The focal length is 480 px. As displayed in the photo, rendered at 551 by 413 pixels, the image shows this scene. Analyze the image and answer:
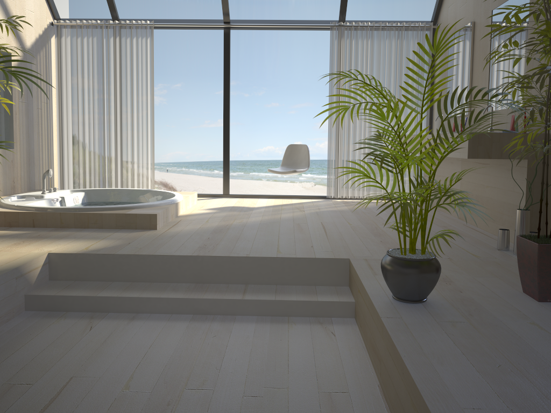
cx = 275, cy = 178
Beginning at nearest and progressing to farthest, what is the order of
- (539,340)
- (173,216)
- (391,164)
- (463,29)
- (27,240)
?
1. (539,340)
2. (27,240)
3. (173,216)
4. (463,29)
5. (391,164)

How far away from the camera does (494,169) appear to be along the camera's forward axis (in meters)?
3.69

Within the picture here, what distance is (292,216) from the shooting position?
4431 mm

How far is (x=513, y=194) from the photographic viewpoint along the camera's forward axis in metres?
3.38

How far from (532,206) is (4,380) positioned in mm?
3153

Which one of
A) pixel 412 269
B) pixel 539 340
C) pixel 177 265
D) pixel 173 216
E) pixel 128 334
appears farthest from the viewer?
pixel 173 216

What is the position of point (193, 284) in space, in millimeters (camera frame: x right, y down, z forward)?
(-493, 643, 2880)

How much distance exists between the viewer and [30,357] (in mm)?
2092

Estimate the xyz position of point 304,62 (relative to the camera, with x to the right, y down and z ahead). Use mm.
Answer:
(973, -3829, 15811)

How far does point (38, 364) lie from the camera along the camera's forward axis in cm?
202

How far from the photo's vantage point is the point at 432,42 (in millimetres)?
5657

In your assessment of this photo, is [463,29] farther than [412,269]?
Yes

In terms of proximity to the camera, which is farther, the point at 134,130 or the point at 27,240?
the point at 134,130

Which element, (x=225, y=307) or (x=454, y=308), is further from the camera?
(x=225, y=307)

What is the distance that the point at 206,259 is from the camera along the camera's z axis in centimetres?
288

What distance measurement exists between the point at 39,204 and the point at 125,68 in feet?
6.88

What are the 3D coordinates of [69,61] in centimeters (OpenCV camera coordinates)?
(-247, -140, 571)

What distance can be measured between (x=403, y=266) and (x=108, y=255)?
5.89 ft

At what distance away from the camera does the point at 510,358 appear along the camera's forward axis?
1551 millimetres

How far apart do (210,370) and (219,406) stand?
0.93 feet

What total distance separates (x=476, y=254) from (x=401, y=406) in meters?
1.74

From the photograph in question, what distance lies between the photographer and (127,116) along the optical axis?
18.7ft

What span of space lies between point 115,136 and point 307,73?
10.9 meters
